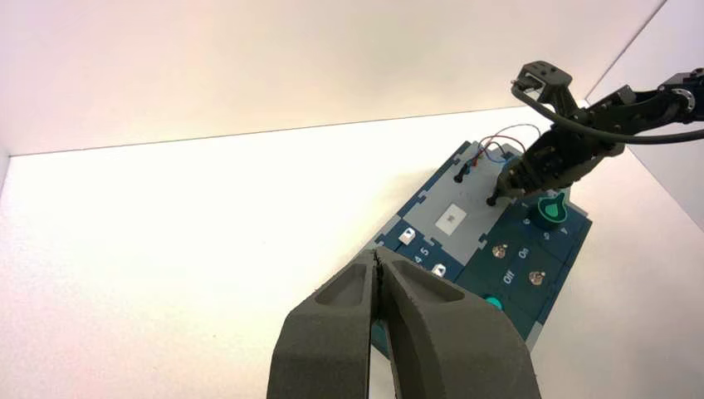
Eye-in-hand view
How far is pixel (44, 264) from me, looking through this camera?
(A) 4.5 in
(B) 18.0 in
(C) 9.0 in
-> B
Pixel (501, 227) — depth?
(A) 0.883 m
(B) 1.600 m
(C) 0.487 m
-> C
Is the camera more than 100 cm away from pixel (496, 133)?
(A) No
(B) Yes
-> A
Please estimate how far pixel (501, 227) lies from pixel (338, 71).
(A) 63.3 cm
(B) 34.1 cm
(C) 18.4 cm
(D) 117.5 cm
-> B
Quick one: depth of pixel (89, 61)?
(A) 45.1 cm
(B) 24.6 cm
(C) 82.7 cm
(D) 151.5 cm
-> A
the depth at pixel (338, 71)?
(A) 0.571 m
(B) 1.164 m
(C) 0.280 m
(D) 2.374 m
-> A
